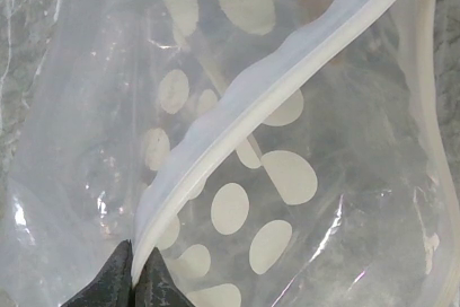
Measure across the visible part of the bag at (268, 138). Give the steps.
Physical size ≈ 30.0 cm
Opposite edges: (20, 138), (440, 138)
Size in pixels = 440 − 20 = 420 px
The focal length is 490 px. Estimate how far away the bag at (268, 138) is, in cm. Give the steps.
Depth = focal length × physical size / size in pixels = 490 × 30.0 / 420 = 35.0 cm
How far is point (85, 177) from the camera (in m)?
0.39
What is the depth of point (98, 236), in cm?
38.3
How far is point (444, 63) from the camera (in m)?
0.28
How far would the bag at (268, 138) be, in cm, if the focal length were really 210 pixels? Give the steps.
Depth = focal length × physical size / size in pixels = 210 × 30.0 / 420 = 15.0 cm
